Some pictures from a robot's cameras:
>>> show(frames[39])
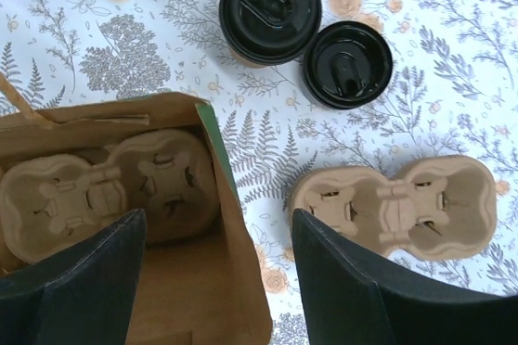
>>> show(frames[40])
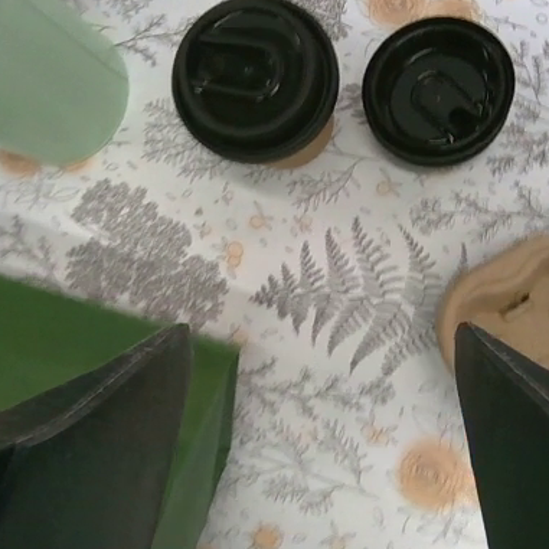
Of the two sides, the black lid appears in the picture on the right.
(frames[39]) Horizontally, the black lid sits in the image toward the right.
